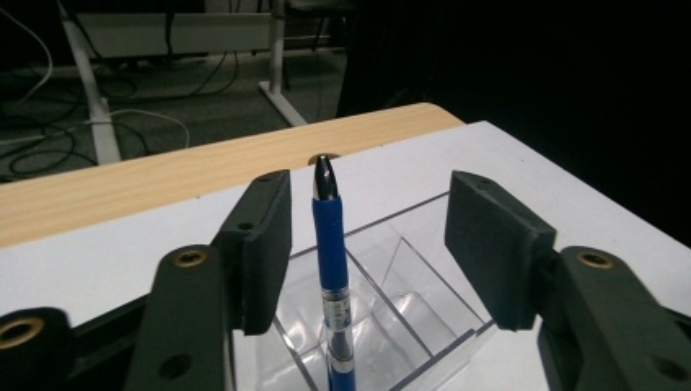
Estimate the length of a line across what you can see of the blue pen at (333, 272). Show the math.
True span: about 1.0 cm
Edges: (320, 274), (346, 271)
Span in pixels = sqrt((346 - 320)^2 + (274 - 271)^2) = 26 px
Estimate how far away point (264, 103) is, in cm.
174.4
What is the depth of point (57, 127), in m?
1.348
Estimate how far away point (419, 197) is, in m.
0.342
